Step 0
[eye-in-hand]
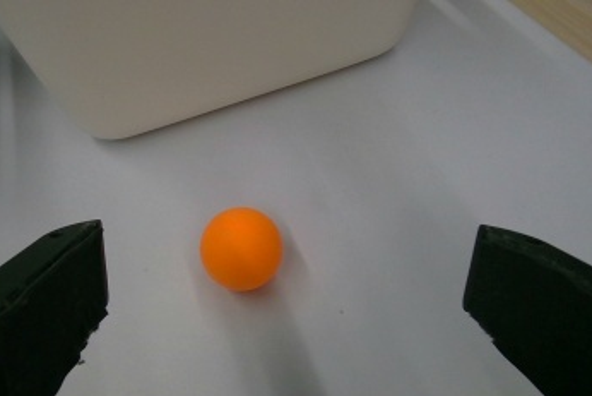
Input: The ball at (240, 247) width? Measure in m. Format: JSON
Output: {"value_m": 0.038}
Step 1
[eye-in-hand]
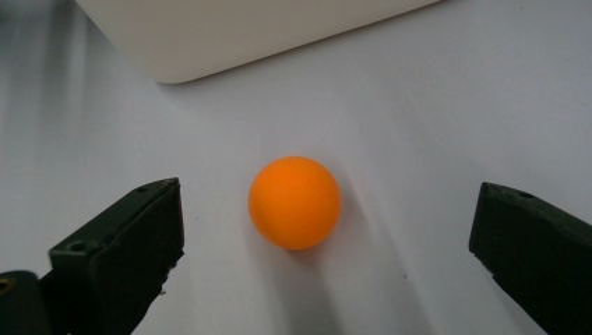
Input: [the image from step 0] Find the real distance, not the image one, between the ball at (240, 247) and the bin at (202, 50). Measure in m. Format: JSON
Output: {"value_m": 0.112}
